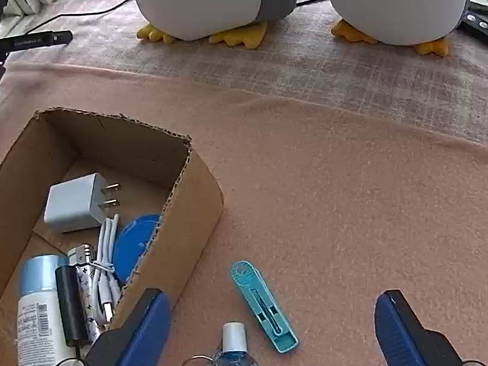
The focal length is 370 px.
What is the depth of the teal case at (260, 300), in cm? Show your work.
True span ≈ 6.1 cm
Opposite edges: (237, 261), (291, 351)
Span in pixels = √((291 − 237)² + (351 − 261)²) = 105 px
Depth = focal length × true span ÷ span in pixels = 370 × 6.1 ÷ 105 = 21.5 cm
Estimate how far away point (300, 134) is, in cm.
27.1
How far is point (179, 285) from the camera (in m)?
0.21
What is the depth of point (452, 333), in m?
0.18
